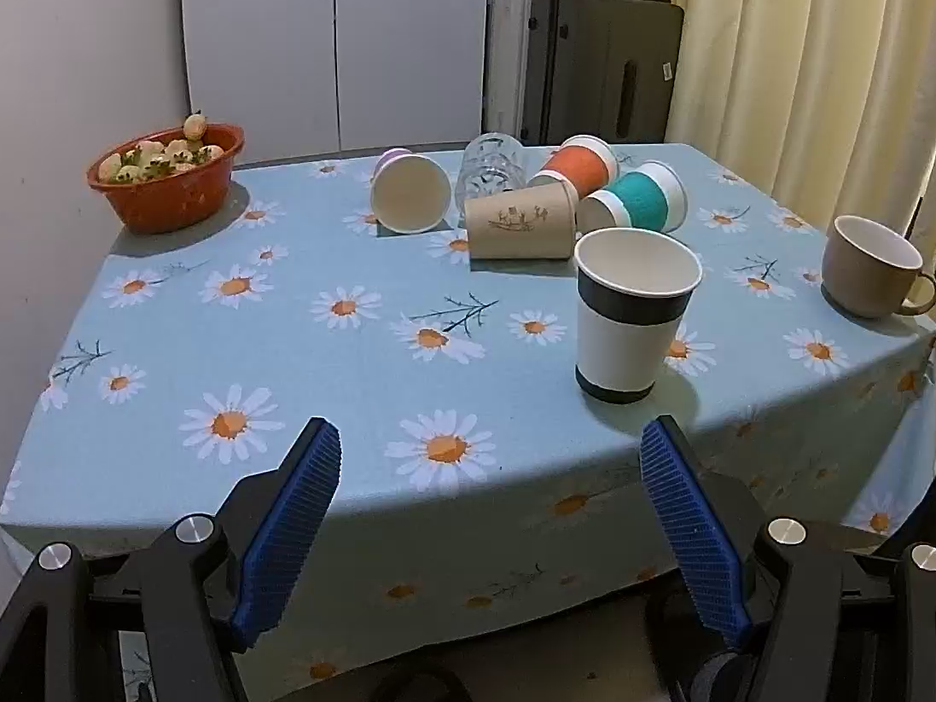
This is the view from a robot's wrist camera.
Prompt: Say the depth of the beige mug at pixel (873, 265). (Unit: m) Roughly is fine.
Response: 0.38 m

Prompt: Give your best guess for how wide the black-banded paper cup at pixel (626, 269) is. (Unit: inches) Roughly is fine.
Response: 2 in

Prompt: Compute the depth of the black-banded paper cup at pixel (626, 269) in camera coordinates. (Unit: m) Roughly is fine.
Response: 0.31 m

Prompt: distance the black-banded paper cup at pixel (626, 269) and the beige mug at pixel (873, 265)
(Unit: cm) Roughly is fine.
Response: 26 cm

